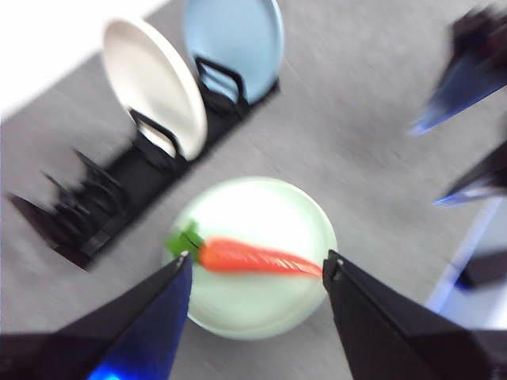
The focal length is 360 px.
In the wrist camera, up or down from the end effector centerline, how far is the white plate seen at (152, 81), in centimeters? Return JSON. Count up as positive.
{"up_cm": 3.8}
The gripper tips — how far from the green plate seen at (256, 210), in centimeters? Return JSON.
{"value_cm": 35.0}
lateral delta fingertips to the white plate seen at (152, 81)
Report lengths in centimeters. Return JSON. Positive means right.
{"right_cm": -15.0}
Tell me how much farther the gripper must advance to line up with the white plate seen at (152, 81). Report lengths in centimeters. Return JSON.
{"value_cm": 41.4}
